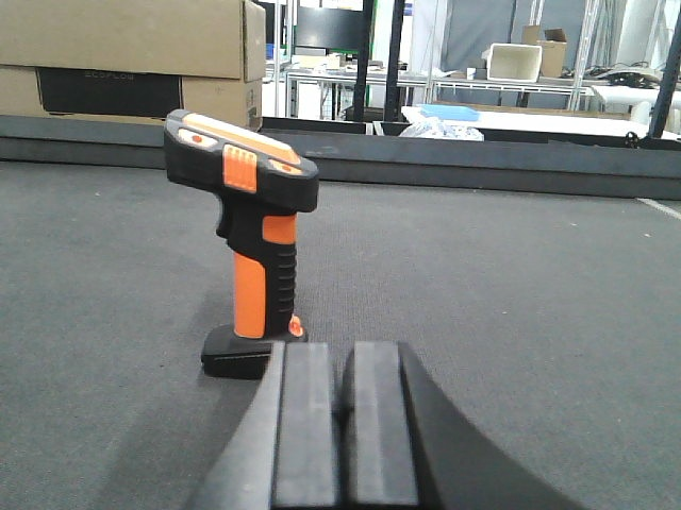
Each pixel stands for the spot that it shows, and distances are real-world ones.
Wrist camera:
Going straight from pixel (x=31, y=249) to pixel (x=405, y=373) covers 0.601 m.
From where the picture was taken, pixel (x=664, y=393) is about 0.393 m away.
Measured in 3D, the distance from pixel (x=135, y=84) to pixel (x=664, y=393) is 0.889 m.
